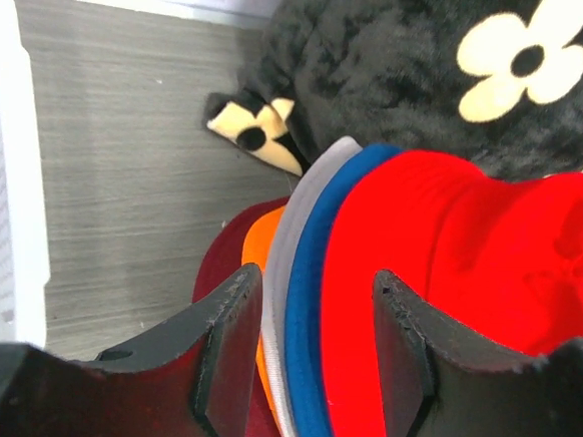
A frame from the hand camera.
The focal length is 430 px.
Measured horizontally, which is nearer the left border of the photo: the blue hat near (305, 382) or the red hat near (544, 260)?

the blue hat

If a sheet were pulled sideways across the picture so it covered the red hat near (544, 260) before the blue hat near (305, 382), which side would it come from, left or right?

right

